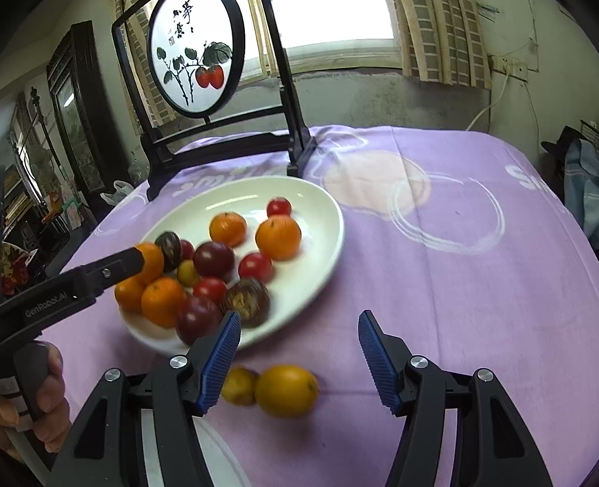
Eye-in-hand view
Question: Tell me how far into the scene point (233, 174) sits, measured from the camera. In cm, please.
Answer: 41.6

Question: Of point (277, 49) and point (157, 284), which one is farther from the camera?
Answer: point (277, 49)

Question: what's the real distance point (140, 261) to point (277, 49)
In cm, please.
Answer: 34.3

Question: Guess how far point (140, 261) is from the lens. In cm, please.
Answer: 14.0

